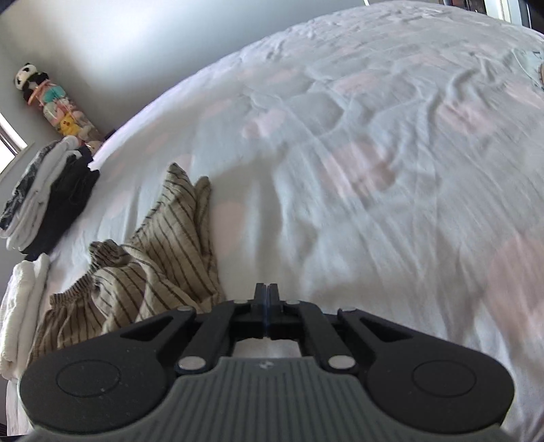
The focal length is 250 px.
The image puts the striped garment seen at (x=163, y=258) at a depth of 236 mm.
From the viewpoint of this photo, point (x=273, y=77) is 451 mm away.
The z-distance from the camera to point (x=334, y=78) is 341 mm.
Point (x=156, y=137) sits 537 mm from the camera.
